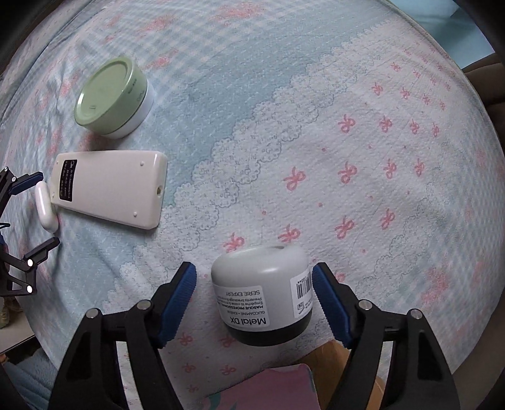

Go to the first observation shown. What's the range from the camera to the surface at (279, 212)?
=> Somewhere near 12.8 centimetres.
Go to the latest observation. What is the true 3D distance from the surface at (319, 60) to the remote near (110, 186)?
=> They're about 20.2 centimetres apart.
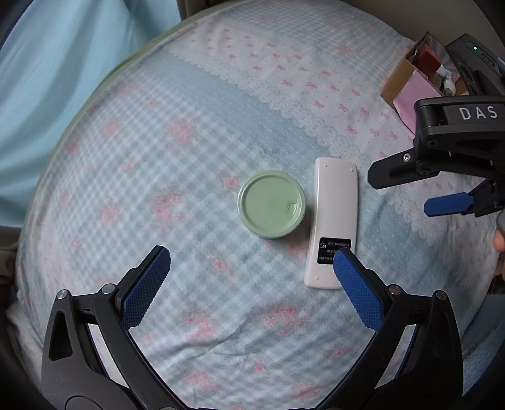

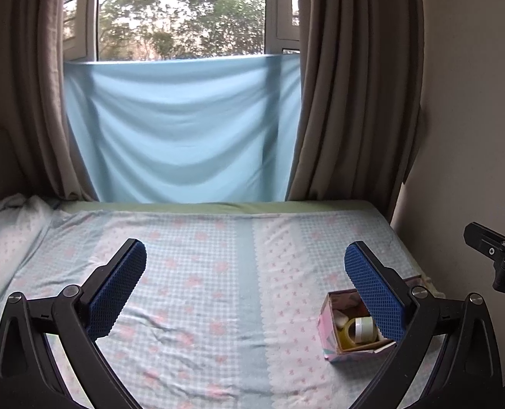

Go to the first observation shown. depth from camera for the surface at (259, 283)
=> Looks like 8.1 centimetres.
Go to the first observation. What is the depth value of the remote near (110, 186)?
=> It's about 11.8 centimetres away.
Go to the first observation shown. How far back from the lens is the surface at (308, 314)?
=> Around 9.1 centimetres.
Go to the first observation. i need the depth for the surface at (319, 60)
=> 12.1 centimetres.
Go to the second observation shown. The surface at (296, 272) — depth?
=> It's about 20.8 centimetres away.
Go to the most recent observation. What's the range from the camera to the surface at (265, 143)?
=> About 113.2 centimetres.
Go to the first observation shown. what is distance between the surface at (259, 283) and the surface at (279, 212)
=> About 5.8 centimetres apart.
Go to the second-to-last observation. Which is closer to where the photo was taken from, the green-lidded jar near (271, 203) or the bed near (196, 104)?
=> The green-lidded jar is closer.
